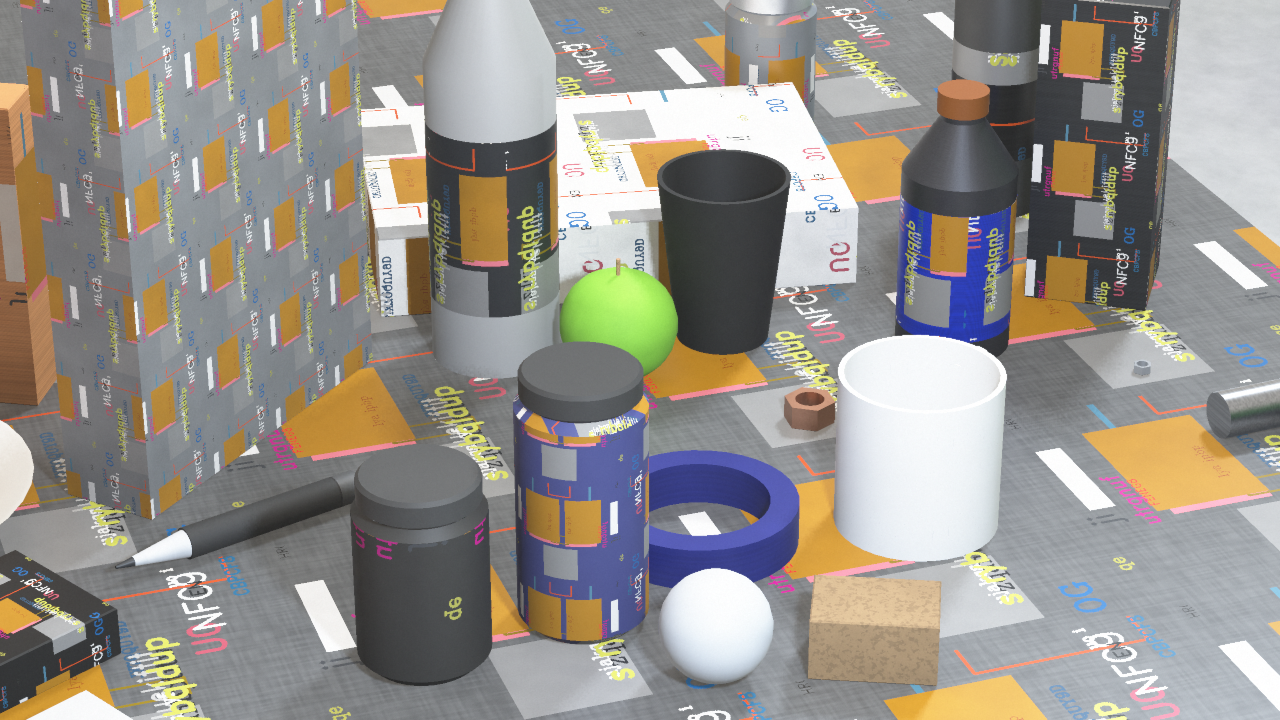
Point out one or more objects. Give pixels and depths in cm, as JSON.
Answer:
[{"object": "box", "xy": [874, 630], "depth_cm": 155.9}, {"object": "ball", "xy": [715, 626], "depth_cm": 153.9}]

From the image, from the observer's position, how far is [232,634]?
5.298 feet

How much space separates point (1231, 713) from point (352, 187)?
592 mm

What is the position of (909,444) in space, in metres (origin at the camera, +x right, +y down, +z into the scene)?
(0.139, 0.044, 1.646)

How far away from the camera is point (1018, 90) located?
6.614 ft

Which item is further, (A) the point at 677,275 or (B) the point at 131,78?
(A) the point at 677,275

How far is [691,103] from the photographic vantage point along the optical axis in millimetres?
2093

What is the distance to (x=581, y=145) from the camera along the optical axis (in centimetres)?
203.2

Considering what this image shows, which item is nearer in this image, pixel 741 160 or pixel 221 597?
pixel 221 597

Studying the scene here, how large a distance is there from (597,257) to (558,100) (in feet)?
0.645

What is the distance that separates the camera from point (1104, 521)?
171.4 cm

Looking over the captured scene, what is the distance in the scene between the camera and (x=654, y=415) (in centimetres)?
182.1

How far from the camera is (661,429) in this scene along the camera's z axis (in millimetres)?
1806

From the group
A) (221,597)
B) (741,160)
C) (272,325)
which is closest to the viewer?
(221,597)

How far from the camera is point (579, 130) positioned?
6.736 feet

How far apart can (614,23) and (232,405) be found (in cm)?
69.5

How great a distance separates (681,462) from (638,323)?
4.98 inches

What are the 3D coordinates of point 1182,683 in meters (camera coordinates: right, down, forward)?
(0.268, 0.160, 1.573)
